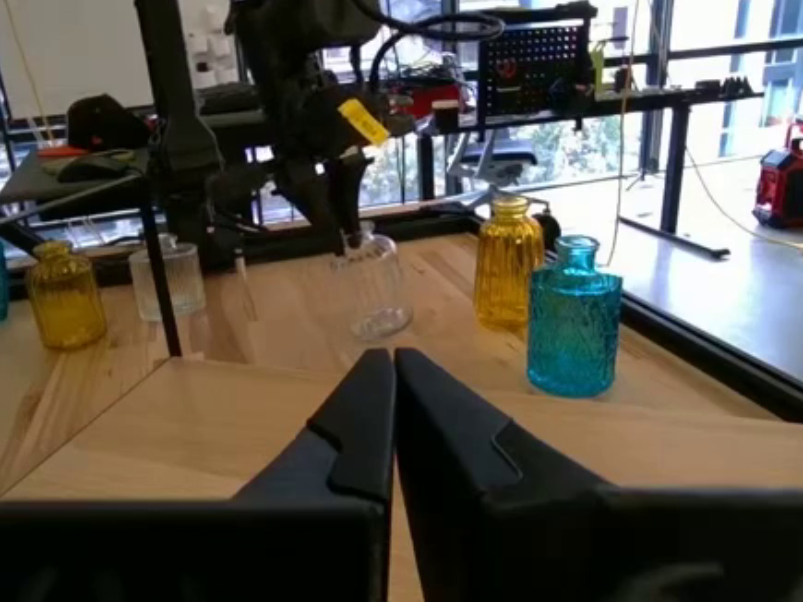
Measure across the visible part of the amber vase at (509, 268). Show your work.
Real size: about 11.8 cm
Edges: (505, 327), (515, 196)
Size in the image = sqrt((515 - 505)^2 + (327 - 196)^2) = 131 px
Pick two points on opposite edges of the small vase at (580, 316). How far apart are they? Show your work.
Real size: about 6.0 cm
Edges: (530, 313), (618, 319)
Size in the image = sqrt((618 - 530)^2 + (319 - 313)^2) = 88 px
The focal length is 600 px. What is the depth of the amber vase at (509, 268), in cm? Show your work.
Distance = focal length * real size / size in the image = 600 * 11.8 / 131 = 54.0 cm
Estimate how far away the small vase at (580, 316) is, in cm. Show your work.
Distance = focal length * real size / size in the image = 600 * 6.0 / 88 = 40.9 cm
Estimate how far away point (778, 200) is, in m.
3.27
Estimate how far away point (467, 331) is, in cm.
54.8
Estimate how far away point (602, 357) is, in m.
0.43
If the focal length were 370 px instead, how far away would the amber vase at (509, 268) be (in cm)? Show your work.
Distance = focal length * real size / size in the image = 370 * 11.8 / 131 = 33.3 cm
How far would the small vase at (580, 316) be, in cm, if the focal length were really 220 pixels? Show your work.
Distance = focal length * real size / size in the image = 220 * 6.0 / 88 = 15.0 cm
